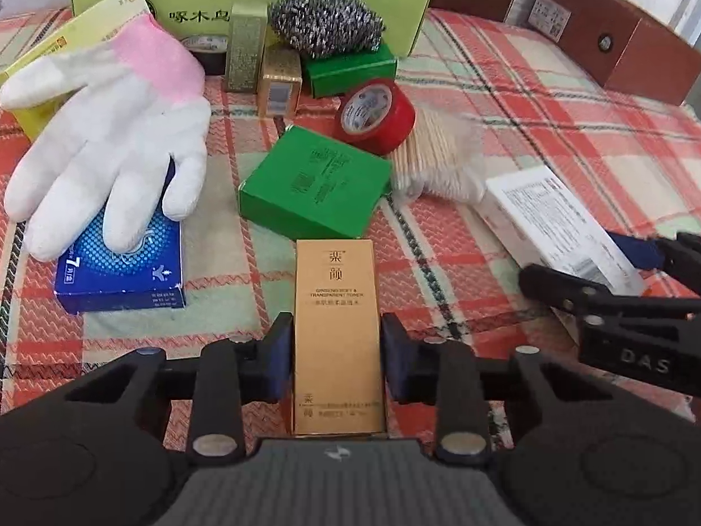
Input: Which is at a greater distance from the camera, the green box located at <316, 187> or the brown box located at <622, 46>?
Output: The brown box
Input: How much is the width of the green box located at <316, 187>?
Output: Around 5.9 cm
